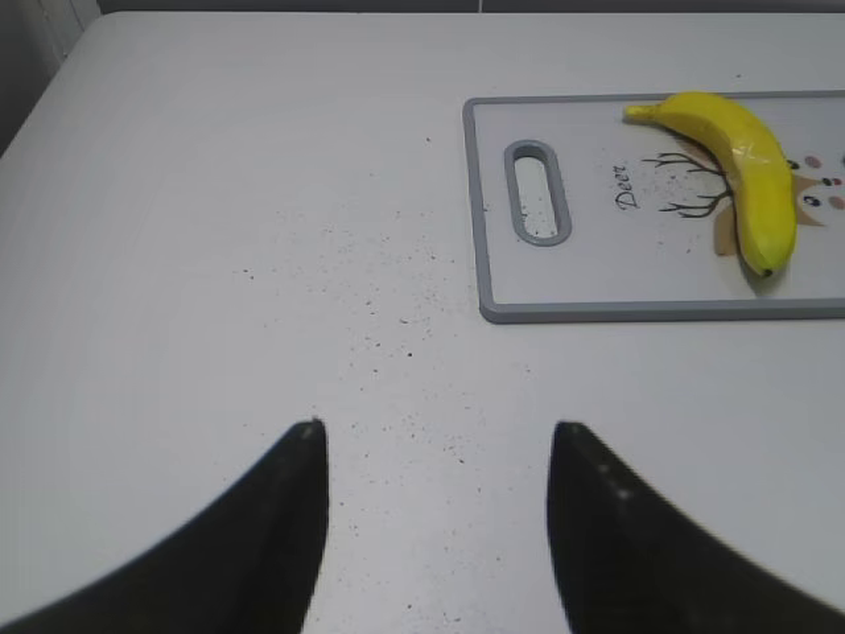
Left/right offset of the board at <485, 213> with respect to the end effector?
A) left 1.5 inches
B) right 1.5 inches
B
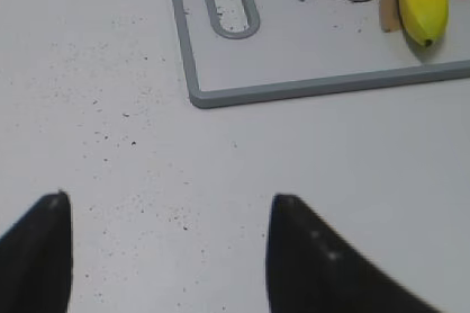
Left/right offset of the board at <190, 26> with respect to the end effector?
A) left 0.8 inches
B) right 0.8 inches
B
